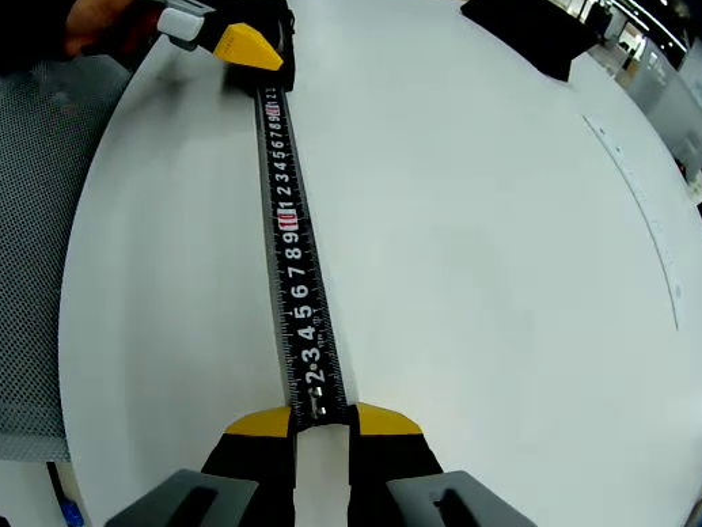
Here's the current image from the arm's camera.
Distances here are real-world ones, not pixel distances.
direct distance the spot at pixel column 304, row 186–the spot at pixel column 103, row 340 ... 16.1 cm
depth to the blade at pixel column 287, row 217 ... 14.0 cm
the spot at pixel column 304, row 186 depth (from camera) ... 16.8 cm
